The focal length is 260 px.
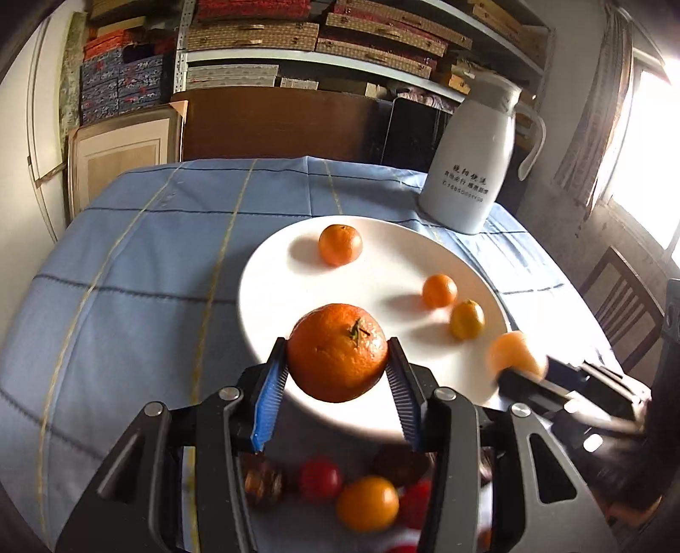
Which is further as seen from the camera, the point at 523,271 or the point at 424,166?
the point at 424,166

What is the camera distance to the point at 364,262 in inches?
11.67

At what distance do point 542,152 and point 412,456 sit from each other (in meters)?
1.75

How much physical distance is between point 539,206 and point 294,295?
5.434 feet

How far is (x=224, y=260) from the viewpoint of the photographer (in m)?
0.27

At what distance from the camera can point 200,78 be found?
0.74 m

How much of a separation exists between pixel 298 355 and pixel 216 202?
0.34m

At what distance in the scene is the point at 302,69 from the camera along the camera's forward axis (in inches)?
34.09

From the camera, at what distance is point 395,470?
5.09 inches

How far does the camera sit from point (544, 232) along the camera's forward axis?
119.9 cm

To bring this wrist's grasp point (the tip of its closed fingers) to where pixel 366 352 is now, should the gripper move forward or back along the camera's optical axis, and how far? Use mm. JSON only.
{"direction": "back", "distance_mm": 32}

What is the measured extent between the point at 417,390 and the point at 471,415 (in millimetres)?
21

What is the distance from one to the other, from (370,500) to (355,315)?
107 millimetres

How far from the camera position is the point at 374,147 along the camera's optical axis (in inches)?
42.63

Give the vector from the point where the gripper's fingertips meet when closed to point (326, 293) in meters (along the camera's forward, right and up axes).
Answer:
(0.123, -0.009, 0.022)

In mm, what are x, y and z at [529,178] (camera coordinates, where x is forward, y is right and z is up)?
(1204, 1201, 630)

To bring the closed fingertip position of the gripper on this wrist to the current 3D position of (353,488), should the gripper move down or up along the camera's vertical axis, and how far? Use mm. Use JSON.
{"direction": "down", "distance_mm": 84}

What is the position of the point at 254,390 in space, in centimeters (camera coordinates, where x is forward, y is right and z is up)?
(7.9, -2.7, -3.7)

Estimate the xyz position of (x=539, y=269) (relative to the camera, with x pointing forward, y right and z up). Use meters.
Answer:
(0.394, 0.394, 0.020)

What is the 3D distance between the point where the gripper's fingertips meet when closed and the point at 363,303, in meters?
0.12

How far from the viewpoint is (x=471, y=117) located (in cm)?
32.8

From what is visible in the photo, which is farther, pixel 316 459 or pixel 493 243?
pixel 493 243

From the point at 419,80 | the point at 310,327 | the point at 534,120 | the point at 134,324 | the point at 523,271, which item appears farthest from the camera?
the point at 534,120

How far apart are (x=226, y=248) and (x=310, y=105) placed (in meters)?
0.94

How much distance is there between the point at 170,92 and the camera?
2.424 feet

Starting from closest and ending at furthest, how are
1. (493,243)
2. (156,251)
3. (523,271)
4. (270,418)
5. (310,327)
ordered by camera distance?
(270,418)
(310,327)
(156,251)
(523,271)
(493,243)

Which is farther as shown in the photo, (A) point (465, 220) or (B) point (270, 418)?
(A) point (465, 220)
